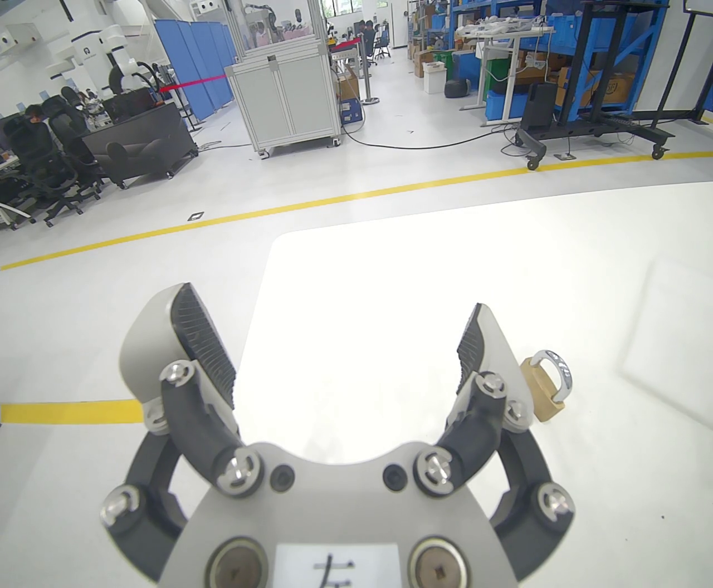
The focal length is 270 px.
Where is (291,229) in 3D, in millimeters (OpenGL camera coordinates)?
(-370, 435, -1779)

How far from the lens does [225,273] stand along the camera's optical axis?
5.164ft

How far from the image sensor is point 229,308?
1.367 metres

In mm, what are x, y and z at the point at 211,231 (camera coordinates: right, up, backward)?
(-1000, 461, -1948)

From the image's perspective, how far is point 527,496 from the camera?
66 mm

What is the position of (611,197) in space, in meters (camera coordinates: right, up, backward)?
(0.420, 0.153, -0.394)

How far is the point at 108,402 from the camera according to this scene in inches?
43.52

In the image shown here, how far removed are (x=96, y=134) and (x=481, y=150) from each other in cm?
382.9

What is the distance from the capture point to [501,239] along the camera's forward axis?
37.4 cm

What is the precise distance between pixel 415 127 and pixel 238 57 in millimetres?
1793

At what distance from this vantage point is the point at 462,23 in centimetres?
335.3

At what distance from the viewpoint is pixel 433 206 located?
1.657 metres

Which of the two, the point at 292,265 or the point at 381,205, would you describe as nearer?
the point at 292,265

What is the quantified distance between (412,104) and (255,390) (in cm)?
407.0

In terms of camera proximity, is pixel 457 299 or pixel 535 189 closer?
pixel 457 299

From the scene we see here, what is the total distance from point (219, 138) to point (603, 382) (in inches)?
187.46

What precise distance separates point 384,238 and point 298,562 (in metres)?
0.401

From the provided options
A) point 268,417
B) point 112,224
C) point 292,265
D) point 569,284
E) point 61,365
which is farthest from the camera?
point 112,224

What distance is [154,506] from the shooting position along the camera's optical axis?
0.209 ft

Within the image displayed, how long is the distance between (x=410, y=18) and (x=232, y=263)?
22.920 feet

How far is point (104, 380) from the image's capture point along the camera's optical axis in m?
1.193

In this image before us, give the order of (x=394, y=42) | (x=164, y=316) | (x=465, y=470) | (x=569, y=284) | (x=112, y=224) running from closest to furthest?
(x=465, y=470) < (x=164, y=316) < (x=569, y=284) < (x=112, y=224) < (x=394, y=42)

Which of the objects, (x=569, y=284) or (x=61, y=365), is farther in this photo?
(x=61, y=365)
